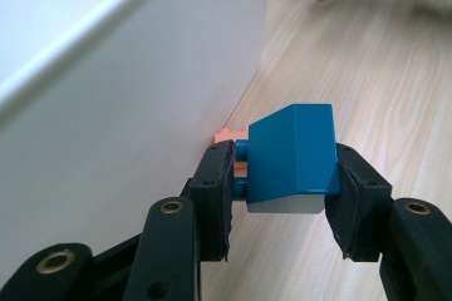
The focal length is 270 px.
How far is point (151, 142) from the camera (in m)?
0.123
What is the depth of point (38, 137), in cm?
7.0
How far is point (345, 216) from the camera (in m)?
0.082
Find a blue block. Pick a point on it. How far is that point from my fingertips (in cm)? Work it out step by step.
Where the fingertips would meet: at (279, 168), depth ≈ 11.4 cm
Blue block: at (291, 156), depth ≈ 9.2 cm
Ahead = object depth − fingertip depth = 9.2 − 11.4 = -2.2 cm
Right of the fingertips ≈ 0.3 cm
Down from the fingertips ≈ -0.6 cm
Distance = √(ahead² + right² + down²) = √((-2.2)² + 0.3² + (-0.6)²) = 2.3 cm
